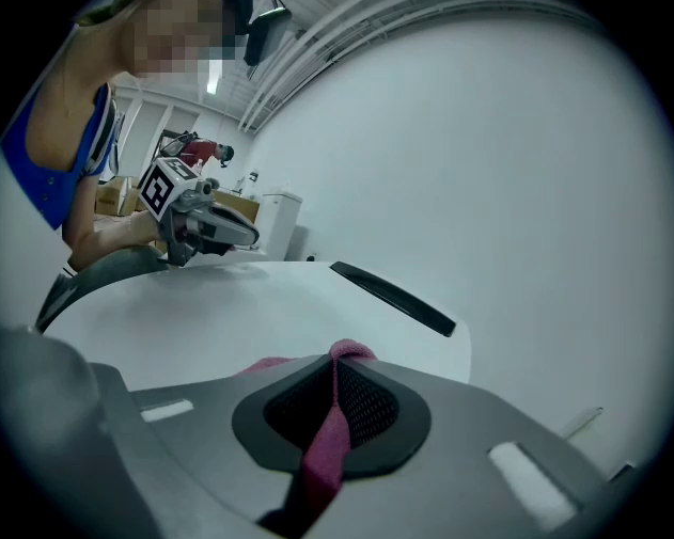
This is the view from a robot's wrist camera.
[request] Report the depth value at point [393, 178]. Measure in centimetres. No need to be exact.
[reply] About 59 centimetres.
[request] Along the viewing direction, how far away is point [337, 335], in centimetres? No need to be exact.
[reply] About 18 centimetres.
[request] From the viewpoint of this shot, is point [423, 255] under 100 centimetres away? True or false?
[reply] True.
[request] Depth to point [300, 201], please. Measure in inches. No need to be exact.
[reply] About 32 inches.
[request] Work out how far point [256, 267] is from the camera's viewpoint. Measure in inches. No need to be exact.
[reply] About 12 inches.
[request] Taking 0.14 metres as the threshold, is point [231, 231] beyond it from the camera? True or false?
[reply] True.
